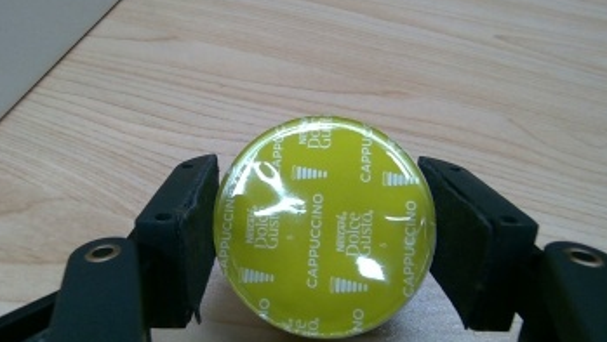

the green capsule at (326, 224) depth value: 8.1 cm
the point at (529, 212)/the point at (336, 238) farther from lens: the point at (529, 212)
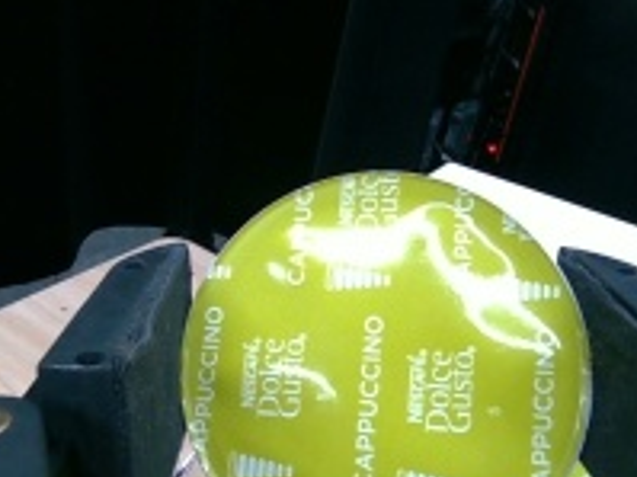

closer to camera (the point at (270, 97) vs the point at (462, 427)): the point at (462, 427)
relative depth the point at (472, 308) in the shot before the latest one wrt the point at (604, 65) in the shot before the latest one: -12.2 cm
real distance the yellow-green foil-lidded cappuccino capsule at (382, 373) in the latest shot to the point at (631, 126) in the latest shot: 164.7 cm
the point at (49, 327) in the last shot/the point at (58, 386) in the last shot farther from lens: the point at (49, 327) in the last shot
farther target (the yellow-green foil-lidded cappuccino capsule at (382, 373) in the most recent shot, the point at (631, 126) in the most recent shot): the point at (631, 126) in the most recent shot
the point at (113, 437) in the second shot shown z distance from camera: 7.0 cm
